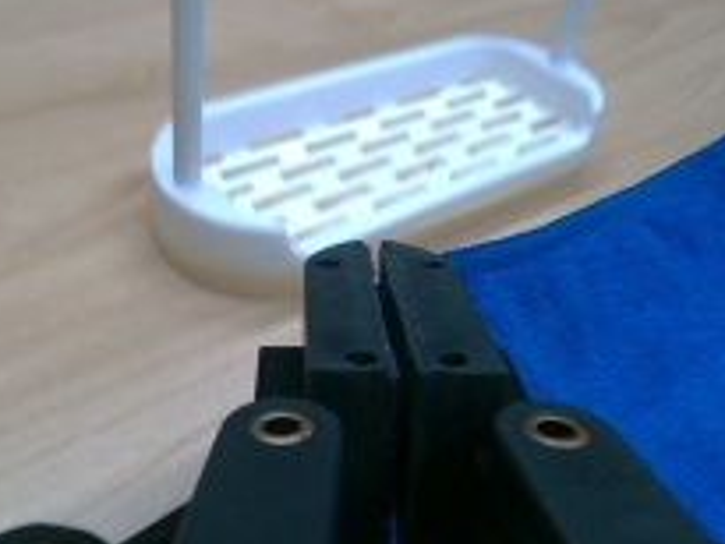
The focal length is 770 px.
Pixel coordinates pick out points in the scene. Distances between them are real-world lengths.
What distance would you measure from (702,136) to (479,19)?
11.8 cm

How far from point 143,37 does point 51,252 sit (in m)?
0.140

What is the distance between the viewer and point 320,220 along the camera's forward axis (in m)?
0.219

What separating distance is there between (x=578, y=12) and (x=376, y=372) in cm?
23.1

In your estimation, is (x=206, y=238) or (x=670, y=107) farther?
(x=670, y=107)

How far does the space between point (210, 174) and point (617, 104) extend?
0.187 m

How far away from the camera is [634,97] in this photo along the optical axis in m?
0.338

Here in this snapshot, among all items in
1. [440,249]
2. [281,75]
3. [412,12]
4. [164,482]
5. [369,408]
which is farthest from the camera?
[412,12]

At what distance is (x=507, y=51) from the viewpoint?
0.963 ft

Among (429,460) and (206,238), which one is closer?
(429,460)

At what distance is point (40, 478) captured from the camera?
16.0 centimetres

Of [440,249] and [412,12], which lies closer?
[440,249]

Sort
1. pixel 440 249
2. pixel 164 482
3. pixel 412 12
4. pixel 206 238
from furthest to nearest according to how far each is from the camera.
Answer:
pixel 412 12 > pixel 440 249 > pixel 206 238 > pixel 164 482

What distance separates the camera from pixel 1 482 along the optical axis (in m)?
0.158

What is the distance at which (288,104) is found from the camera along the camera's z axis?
25.3 cm

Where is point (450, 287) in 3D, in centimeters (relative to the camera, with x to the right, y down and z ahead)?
(1.1, 0.2, 10.1)

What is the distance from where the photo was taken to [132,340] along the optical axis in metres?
0.193

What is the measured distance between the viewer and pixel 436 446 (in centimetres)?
8.1

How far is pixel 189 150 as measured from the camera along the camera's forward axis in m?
0.197

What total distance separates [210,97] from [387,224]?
0.107m

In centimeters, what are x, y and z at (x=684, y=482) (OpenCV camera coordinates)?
(6.8, 4.5, 16.9)

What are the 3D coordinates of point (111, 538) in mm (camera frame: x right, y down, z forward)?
(-52, 55, 154)

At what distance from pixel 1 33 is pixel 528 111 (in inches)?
8.30
